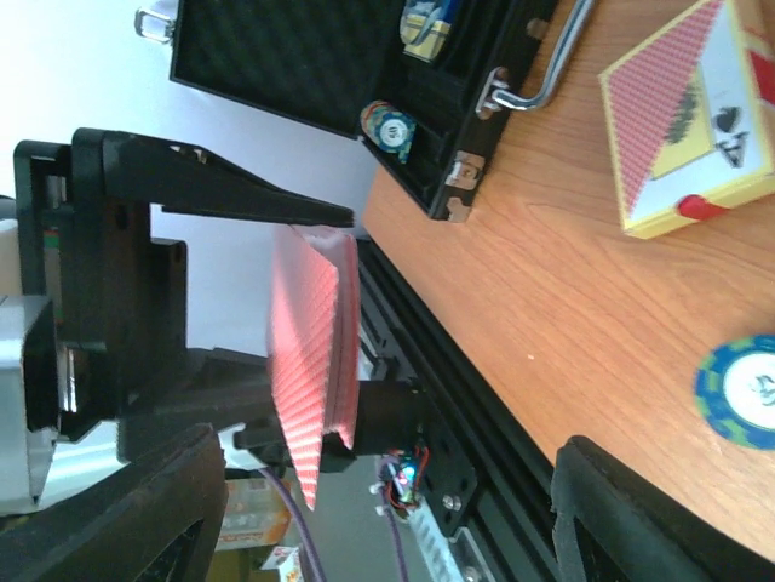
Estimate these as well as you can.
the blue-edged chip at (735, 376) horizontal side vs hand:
right
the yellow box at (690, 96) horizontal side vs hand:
right
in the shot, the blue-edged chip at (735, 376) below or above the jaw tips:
above
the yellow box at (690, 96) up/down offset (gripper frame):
up 6 cm
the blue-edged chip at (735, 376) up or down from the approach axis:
down
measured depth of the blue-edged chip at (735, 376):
18 cm
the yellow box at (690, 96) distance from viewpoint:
21 cm
